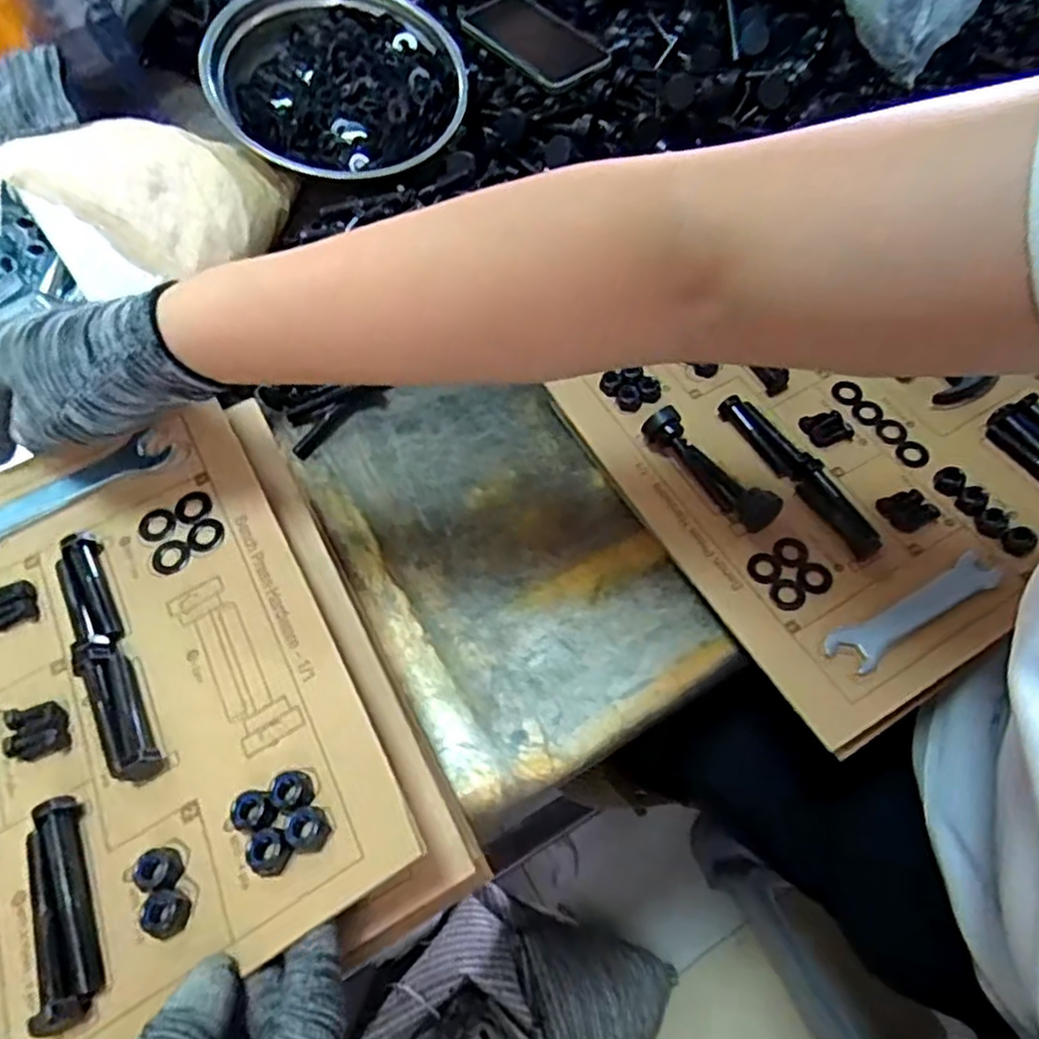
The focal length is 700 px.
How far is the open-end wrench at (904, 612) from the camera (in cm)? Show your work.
Opposite edges: (825, 656), (988, 562)
Real span across the line of sight ~ 10.7 cm
Apparent span = sqrt((988 - 825)**2 + (656 - 562)**2) = 188 px
Depth = focal length * real span / apparent span = 700 * 10.7 / 188 = 39.8 cm
